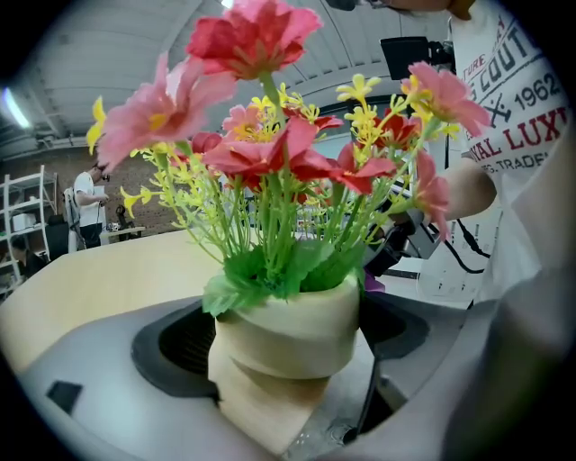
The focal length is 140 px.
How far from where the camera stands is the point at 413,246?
0.482 feet

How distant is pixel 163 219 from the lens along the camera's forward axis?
2543 millimetres

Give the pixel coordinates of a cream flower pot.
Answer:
(288, 332)
